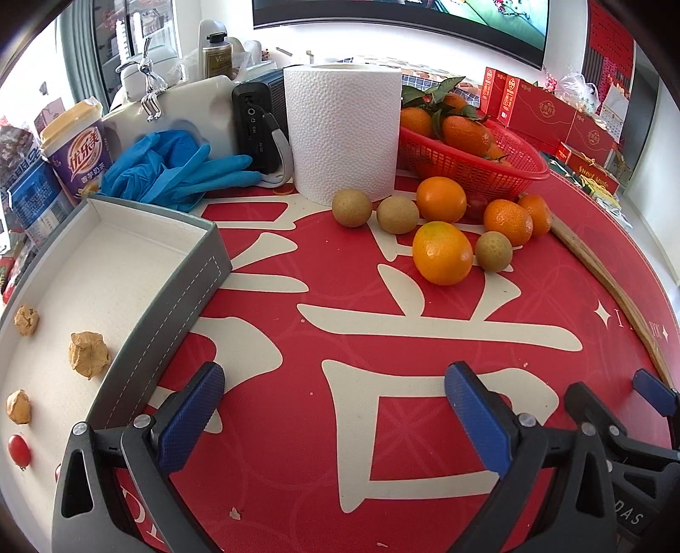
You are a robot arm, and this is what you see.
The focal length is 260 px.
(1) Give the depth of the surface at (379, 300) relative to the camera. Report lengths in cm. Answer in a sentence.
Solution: The surface at (379, 300) lies at roughly 13.3 cm from the camera.
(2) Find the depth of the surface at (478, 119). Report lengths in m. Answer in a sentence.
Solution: The range from the camera to the surface at (478, 119) is 0.142 m.
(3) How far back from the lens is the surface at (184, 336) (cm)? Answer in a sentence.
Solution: Relative to the camera, the surface at (184, 336) sits at a depth of 11.6 cm.
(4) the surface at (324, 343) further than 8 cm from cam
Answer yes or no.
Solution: Yes.
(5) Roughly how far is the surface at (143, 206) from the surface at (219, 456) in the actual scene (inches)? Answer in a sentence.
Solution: The actual distance between the surface at (143, 206) and the surface at (219, 456) is close to 6.3 in.
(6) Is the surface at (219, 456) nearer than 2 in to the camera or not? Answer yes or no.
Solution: No.
